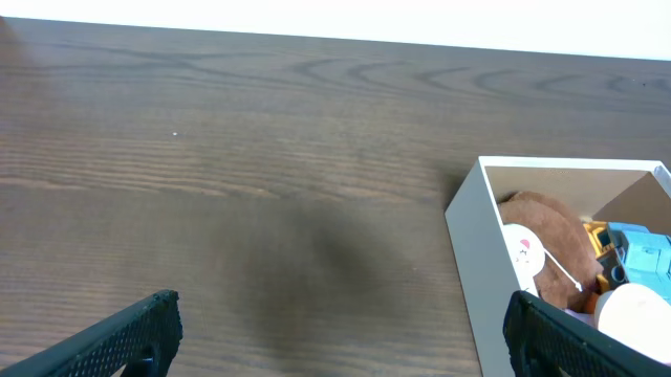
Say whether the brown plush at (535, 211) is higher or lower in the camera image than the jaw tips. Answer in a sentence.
The brown plush at (535, 211) is higher in the camera image.
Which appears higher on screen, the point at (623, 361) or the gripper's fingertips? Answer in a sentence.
The gripper's fingertips are higher in the shot.
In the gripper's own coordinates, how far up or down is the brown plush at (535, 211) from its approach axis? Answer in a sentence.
The up/down offset of the brown plush at (535, 211) from the tool axis, in the tool frame, is 3.1 inches down.
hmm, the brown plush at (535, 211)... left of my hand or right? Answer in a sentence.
With the gripper as reference, the brown plush sits to the right.
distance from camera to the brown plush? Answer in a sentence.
The camera is separated from the brown plush by 11.9 inches.
